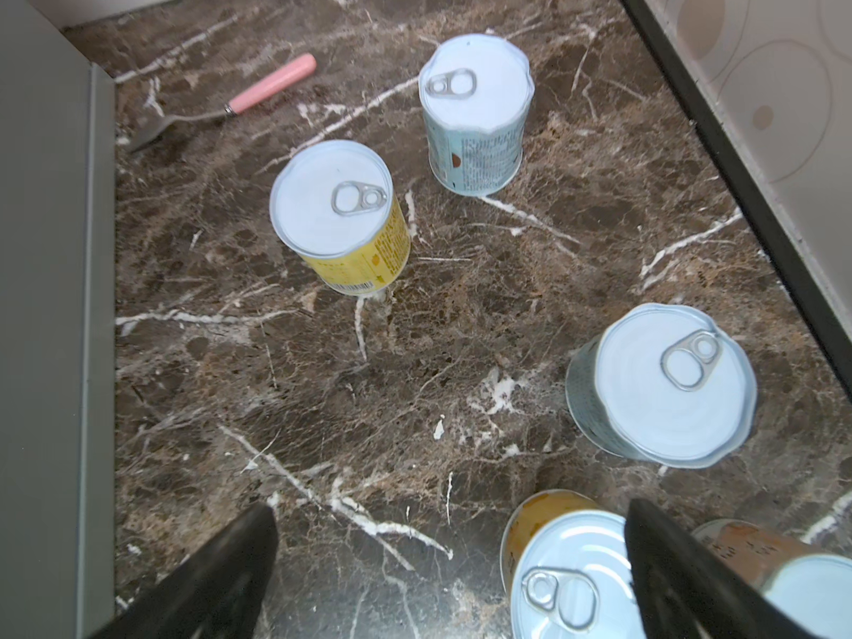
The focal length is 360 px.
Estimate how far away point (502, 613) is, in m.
0.21
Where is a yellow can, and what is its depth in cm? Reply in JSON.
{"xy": [335, 211], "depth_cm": 21.5}
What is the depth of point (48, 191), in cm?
25.1
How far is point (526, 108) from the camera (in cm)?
22.7
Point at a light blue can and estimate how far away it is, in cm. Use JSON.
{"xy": [476, 87], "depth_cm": 23.1}
